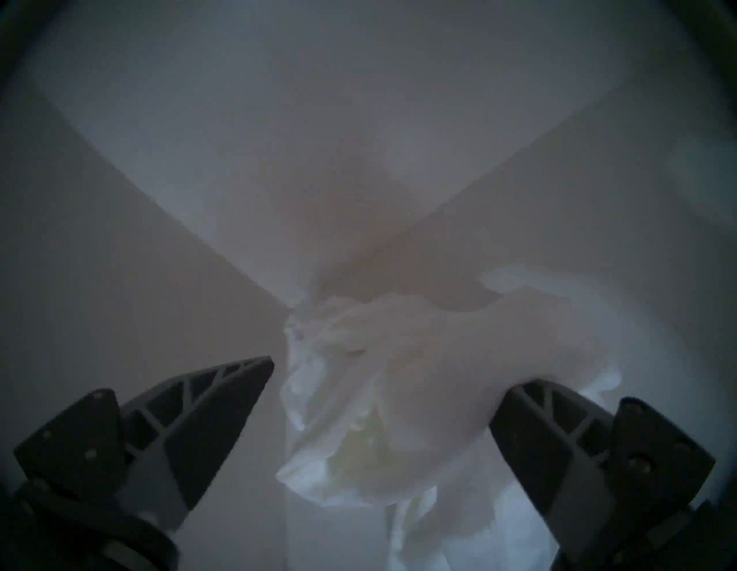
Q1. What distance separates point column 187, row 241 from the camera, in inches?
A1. Point column 187, row 241 sits about 13.7in away.

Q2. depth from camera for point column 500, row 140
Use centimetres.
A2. 36.0cm.

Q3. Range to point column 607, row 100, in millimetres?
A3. About 325mm from the camera.

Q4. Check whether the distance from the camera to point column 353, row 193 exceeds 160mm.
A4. Yes

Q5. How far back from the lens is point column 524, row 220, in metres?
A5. About 0.300m from the camera.

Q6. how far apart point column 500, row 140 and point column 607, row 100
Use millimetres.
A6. It's about 192mm.

